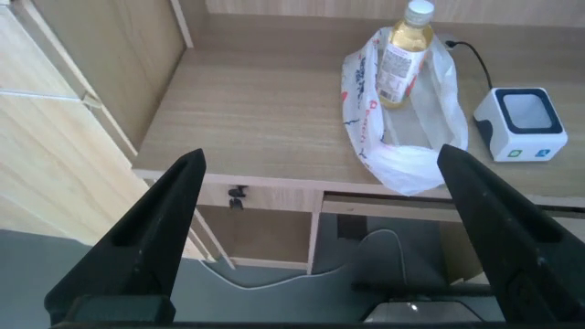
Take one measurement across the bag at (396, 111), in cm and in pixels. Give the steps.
Real span: about 19.7 cm
Opposite edges: (343, 122), (457, 99)
Span in the image = sqrt((457 - 343)^2 + (122 - 99)^2) = 116 px
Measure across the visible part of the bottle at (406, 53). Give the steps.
Real span: about 6.3 cm
Opposite edges: (386, 46), (423, 60)
Span in the image = sqrt((423 - 386)^2 + (60 - 46)^2) = 40 px
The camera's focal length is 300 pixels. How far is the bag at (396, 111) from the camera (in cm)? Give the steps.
Distance = focal length * real span / span in the image = 300 * 19.7 / 116 = 50.9 cm
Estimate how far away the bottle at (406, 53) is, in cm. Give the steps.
Distance = focal length * real span / span in the image = 300 * 6.3 / 40 = 47.2 cm
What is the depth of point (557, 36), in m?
0.71
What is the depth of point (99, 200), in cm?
73.7
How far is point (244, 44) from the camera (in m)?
0.69
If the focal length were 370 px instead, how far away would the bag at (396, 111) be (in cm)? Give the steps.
Distance = focal length * real span / span in the image = 370 * 19.7 / 116 = 62.8 cm
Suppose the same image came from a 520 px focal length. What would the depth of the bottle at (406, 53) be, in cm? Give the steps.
Distance = focal length * real span / span in the image = 520 * 6.3 / 40 = 81.9 cm
